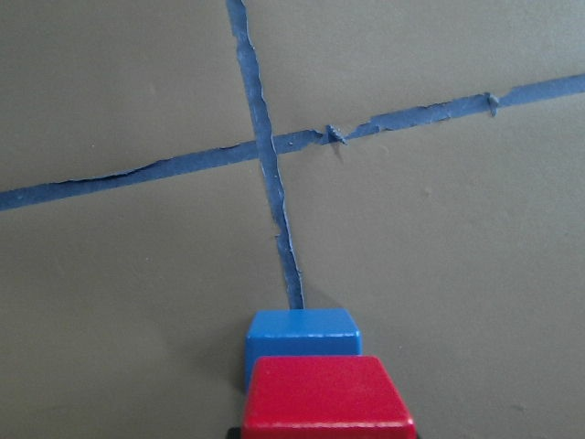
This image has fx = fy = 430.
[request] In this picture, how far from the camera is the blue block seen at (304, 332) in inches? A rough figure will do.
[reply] Around 7in
